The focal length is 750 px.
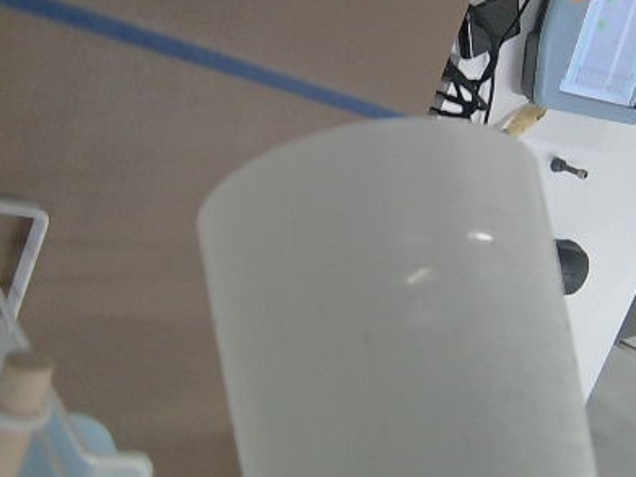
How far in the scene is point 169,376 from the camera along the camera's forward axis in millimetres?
486

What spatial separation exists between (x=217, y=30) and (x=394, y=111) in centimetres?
15.0

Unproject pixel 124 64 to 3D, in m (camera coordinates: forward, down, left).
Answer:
(0.379, -0.088, 0.097)

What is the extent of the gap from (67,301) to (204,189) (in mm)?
95

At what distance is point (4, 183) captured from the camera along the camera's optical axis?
0.370 meters

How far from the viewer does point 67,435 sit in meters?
0.262

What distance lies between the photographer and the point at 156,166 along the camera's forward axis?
41.5cm

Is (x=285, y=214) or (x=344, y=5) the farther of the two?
(x=344, y=5)

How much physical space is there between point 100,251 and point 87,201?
3.2cm

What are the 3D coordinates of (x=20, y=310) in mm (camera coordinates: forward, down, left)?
(404, 36, 153)

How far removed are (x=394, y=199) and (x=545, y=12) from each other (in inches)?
25.17

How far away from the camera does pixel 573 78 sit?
735mm

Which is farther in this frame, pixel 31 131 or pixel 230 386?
pixel 31 131

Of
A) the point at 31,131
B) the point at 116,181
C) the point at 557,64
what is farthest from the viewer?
the point at 557,64

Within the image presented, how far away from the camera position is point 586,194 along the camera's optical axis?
2.943 feet

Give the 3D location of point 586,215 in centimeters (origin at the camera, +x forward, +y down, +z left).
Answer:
(91.9, -2.8, -33.4)

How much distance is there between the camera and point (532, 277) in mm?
121

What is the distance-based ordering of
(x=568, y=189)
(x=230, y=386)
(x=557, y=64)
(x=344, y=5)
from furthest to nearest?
(x=568, y=189), (x=557, y=64), (x=344, y=5), (x=230, y=386)

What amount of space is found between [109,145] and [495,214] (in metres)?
0.310

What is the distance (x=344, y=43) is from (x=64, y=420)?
11.03 inches

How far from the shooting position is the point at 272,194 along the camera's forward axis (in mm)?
118

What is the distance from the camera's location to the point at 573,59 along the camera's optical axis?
0.723 meters

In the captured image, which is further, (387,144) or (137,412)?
(137,412)
